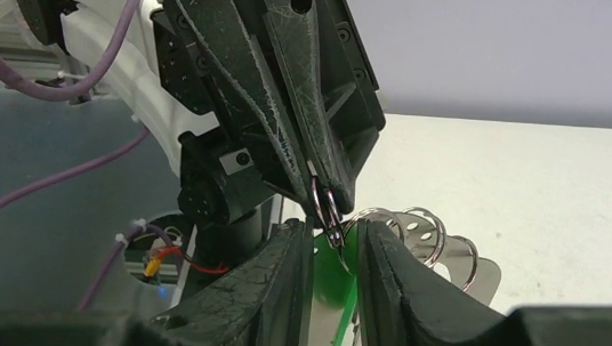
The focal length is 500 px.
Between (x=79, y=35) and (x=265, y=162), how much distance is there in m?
0.346

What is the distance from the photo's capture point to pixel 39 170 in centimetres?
59.7

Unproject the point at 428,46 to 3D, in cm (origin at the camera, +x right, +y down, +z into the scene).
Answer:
(16.7, -17.2, 66.0)

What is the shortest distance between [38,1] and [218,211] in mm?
256

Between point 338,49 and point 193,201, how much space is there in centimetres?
25.2

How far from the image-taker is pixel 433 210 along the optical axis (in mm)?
567

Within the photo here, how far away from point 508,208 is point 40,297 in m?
0.498

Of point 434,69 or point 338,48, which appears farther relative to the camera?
point 434,69

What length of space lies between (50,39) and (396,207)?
394mm

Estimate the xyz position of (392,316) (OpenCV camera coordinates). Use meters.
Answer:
(0.015, 0.025, 0.086)

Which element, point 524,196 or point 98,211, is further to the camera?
point 524,196

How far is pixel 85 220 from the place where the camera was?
541mm

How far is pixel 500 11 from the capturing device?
2.034ft

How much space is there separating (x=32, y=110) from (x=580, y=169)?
2.411 feet

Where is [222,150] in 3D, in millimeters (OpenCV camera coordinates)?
(-66, -18, 404)

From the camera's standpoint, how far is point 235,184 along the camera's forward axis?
0.398 metres

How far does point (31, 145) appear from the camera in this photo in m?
0.631

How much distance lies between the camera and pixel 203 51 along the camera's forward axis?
18.5 centimetres

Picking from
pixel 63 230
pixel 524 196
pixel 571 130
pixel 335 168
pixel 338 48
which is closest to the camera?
pixel 335 168

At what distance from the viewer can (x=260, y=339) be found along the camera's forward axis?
0.075m

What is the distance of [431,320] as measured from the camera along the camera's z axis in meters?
0.074

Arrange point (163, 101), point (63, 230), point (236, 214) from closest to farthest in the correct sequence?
point (236, 214) → point (163, 101) → point (63, 230)

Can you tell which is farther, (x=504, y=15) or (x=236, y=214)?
(x=504, y=15)
